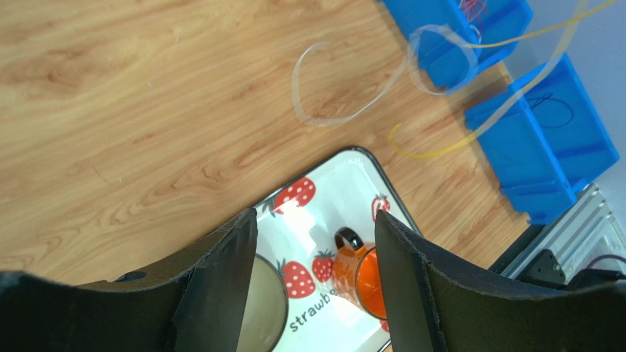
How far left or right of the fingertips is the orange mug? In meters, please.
right by 0.044
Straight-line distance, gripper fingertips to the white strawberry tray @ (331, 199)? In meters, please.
0.305
